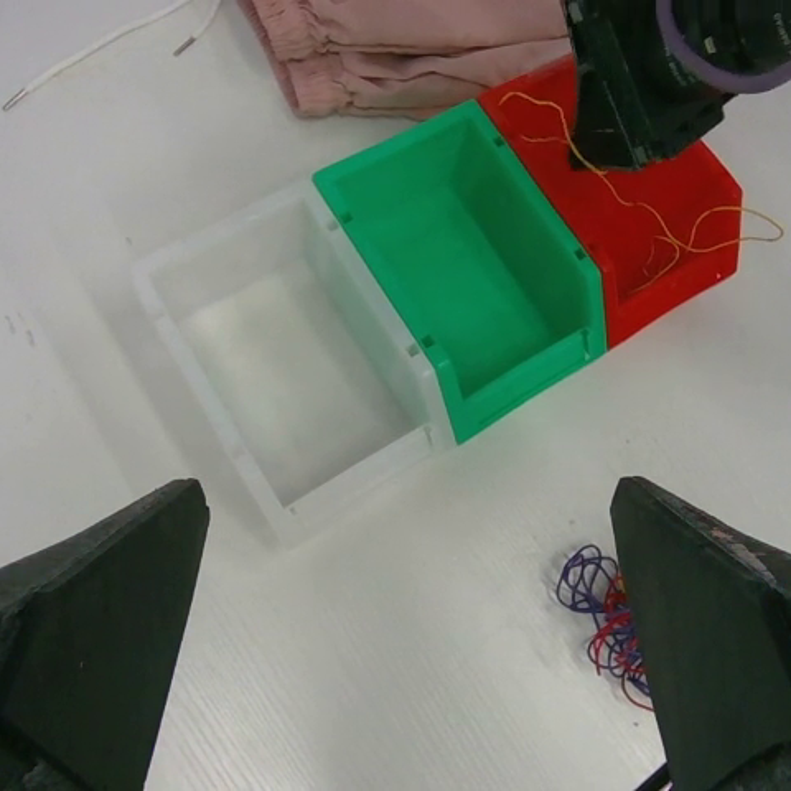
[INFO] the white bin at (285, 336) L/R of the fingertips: left
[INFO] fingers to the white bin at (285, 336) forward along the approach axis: 25.3 centimetres
